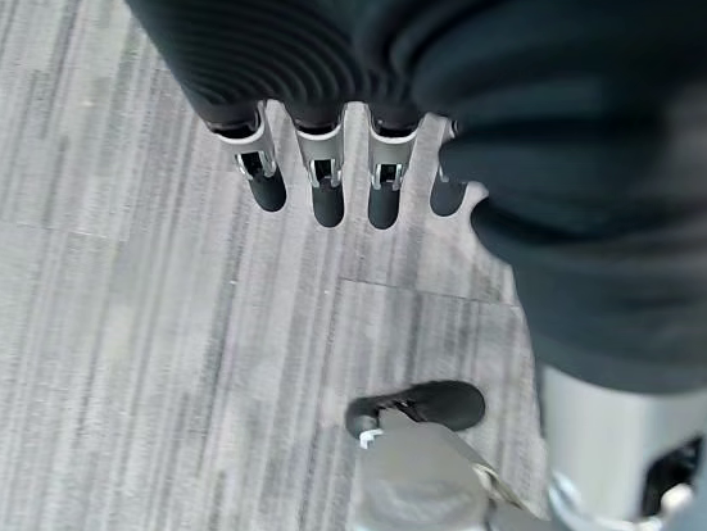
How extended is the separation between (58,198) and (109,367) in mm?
248

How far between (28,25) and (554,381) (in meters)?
0.842

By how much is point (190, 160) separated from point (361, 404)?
1.335 ft

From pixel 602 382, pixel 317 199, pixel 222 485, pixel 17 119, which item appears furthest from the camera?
pixel 17 119

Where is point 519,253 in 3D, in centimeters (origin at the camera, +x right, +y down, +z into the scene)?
(2.7, -0.2, 6.5)

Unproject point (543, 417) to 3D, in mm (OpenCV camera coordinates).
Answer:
(51, 41, 106)

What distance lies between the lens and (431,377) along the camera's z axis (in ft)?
1.713

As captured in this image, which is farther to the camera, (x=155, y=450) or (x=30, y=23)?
(x=30, y=23)

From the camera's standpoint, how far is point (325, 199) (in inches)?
7.92

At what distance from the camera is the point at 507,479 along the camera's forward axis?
1.648ft

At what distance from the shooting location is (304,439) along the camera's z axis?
516 millimetres

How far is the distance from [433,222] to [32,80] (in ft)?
2.015

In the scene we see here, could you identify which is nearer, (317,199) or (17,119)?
(317,199)

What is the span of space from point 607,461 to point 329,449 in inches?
18.34

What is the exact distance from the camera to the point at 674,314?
0.208 ft

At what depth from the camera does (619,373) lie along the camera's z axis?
77 millimetres

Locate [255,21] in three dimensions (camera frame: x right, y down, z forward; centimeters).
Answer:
(-1.6, -3.9, 6.7)

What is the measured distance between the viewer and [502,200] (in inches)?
2.49

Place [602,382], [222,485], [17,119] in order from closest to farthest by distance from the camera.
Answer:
1. [602,382]
2. [222,485]
3. [17,119]

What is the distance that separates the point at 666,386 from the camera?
0.076 m

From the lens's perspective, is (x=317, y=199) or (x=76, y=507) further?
(x=76, y=507)

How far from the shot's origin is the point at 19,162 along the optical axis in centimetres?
58.8

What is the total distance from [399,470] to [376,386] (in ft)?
0.846
